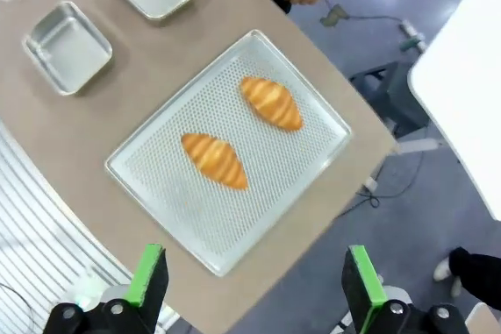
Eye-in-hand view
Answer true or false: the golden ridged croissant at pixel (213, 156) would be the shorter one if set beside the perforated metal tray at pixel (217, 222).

true

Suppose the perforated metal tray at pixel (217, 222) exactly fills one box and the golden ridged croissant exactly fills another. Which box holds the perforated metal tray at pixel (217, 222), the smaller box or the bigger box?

the bigger box

